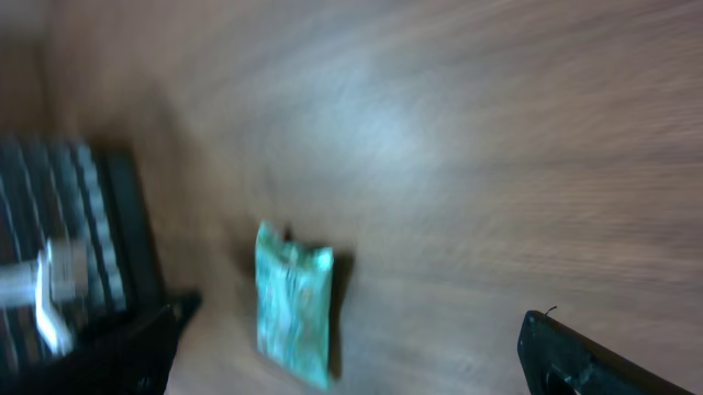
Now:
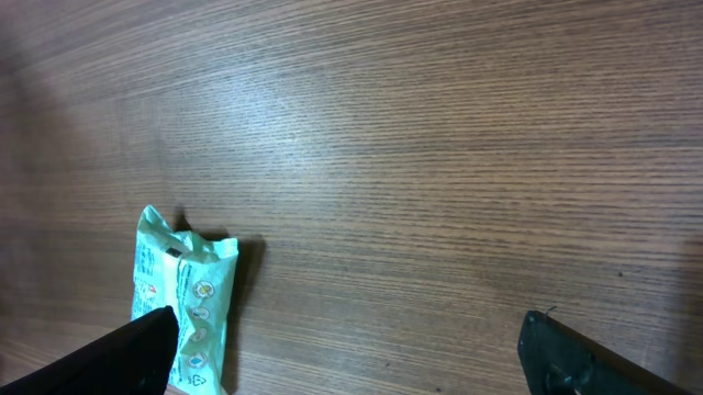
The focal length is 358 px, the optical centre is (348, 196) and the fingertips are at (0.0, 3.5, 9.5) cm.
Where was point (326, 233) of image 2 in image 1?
[406, 244]
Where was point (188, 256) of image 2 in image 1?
[294, 265]
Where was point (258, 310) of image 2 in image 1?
[353, 312]
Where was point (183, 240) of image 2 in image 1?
[290, 251]
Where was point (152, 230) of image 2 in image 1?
[267, 242]
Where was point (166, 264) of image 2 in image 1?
[278, 272]
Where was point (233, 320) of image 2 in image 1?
[334, 320]
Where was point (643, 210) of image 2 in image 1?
out of view
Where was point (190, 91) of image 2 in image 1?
[292, 123]
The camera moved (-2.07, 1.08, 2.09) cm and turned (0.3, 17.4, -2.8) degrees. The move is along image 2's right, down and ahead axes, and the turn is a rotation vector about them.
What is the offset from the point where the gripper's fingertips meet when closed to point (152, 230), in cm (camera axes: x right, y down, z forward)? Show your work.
Match in image 1: (267, 242)
Lens distortion: small, but the shift is too small to rely on once the turn is undone
Estimated depth ~ 22.9 cm
Right of the camera ~ -12.7 cm
Down from the camera ~ 2.2 cm
Offset = (right, down, depth) - fingertips = (-12.7, 2.2, 22.9) - (0.0, 3.5, 9.5) = (-12.7, -1.3, 13.4) cm
Between the fingers? no
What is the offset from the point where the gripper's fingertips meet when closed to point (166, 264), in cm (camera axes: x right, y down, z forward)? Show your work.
Match in image 1: (278, 272)
Lens distortion: small, but the shift is too small to rely on once the turn is undone
Estimated depth ~ 21.7 cm
Right of the camera = (x - centre x) * depth / focal length = (166 - 348) * 21.7 / 358 = -11.0 cm
Down from the camera = (y - centre y) * depth / focal length = (264 - 196) * 21.7 / 358 = 4.1 cm
Offset = (right, down, depth) - fingertips = (-11.0, 4.1, 21.7) - (0.0, 3.5, 9.5) = (-11.0, 0.6, 12.2) cm
Between the fingers? no
